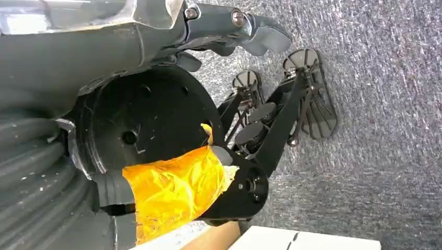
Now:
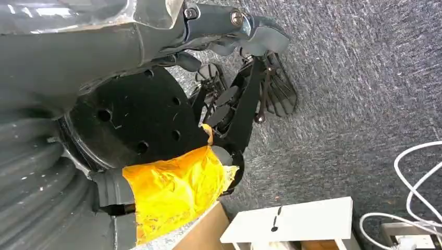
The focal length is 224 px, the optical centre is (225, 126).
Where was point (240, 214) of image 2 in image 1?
[252, 228]
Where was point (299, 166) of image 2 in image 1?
[326, 194]
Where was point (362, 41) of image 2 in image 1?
[427, 74]
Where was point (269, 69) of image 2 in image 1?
[312, 88]
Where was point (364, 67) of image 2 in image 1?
[423, 103]
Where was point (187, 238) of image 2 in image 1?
[194, 242]
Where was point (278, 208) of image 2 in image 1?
[295, 233]
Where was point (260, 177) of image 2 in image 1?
[281, 196]
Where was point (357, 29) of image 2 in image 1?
[423, 59]
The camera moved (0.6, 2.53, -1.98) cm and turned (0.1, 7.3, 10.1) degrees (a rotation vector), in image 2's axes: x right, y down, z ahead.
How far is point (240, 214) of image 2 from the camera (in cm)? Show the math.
In image 1: (252, 228)
Lens distortion: small
Without the rotation = (252, 228) rotated by (-0.1, -7.3, -10.1) degrees = (241, 223)
Disparity in y = 223 - 214 = 9 px, too small to triangulate
Depth ≈ 79.7 cm
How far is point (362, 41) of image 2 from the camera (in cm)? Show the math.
In image 1: (427, 74)
Lens distortion: small
Without the rotation = (427, 74) rotated by (-0.1, -7.3, -10.1) degrees = (370, 50)
Disparity in y = 50 - 41 = 9 px, too small to triangulate
Depth ≈ 50.2 cm
